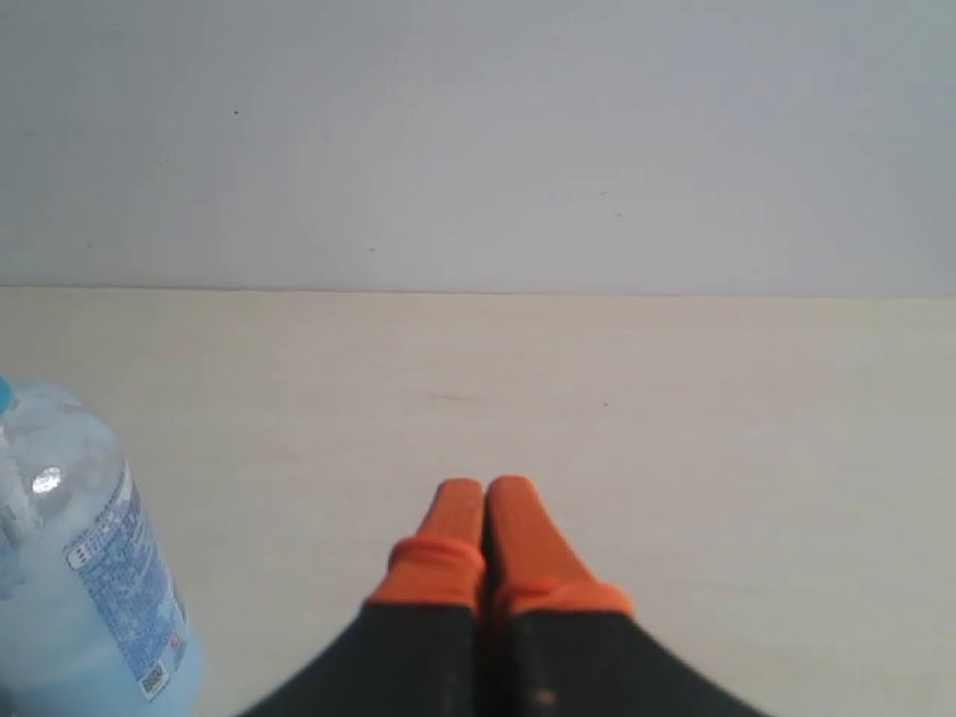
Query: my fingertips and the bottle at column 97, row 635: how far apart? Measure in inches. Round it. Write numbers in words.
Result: Ten inches
